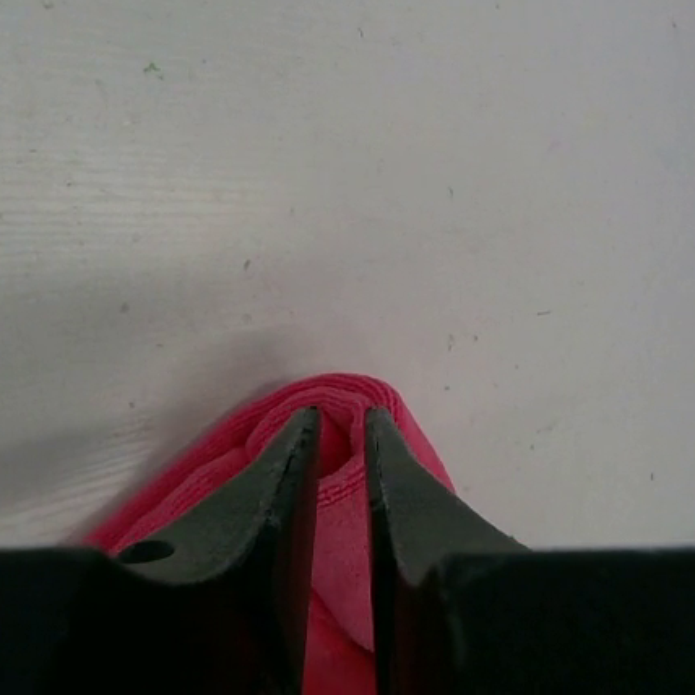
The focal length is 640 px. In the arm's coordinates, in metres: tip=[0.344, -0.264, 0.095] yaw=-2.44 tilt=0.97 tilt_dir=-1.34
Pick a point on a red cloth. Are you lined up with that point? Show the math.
Red cloth: at (338, 666)
Spot straight below the gripper: (214, 377)
Gap right in the image ≈ 0.043 m
Gap up in the image ≈ -0.110 m
Image right, in the arm's axes = (cos(yaw), sin(yaw)) = (cos(-2.44), sin(-2.44)) = (-0.764, -0.645)
Image up, in the arm's axes = (-sin(yaw), cos(yaw)) = (0.645, -0.764)
Move = gap right × image right + gap up × image up = 0.043 × (-0.764, -0.645) + (-0.110) × (0.645, -0.764) = (-0.104, 0.056) m
Target = tip + move = (0.344, -0.264) + (-0.104, 0.056) = (0.240, -0.208) m
Length of the move = √((-0.104)² + 0.056²) = 0.118 m
Lined up (within 0.02 m)? 0.118 ≥ 0.02, so no
